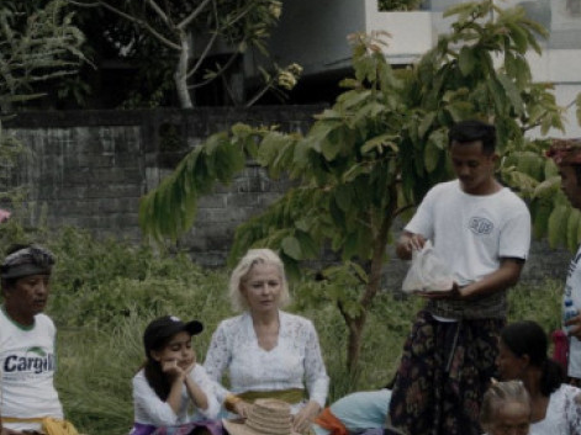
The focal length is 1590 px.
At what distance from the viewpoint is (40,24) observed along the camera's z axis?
13.3m

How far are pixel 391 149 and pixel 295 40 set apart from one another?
14369mm

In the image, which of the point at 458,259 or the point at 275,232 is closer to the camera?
the point at 458,259

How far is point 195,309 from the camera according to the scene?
40.9ft

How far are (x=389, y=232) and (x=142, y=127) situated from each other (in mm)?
7529

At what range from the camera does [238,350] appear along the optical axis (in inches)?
347

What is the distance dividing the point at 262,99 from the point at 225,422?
52.9ft

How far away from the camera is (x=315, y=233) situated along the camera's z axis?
10.1 meters

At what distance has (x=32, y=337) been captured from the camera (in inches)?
327

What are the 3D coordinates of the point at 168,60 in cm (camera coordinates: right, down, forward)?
(-164, -210, 2167)

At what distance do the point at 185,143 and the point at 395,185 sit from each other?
25.5 ft

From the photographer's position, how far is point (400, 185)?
10050 millimetres

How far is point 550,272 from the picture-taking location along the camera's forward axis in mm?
17670

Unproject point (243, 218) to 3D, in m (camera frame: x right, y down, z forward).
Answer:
(-0.51, 0.01, 17.29)

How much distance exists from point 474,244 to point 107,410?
274cm

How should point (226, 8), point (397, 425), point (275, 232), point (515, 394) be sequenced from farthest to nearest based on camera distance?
point (226, 8) > point (275, 232) > point (397, 425) > point (515, 394)

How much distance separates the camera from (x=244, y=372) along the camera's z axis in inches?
345

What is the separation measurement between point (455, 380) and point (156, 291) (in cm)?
496

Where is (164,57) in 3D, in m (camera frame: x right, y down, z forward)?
(-1.69, -2.16, 21.69)

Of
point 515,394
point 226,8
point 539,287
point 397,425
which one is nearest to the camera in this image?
point 515,394

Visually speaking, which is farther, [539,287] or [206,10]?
[206,10]

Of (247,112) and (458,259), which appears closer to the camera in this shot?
(458,259)

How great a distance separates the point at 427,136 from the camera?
9.66 metres
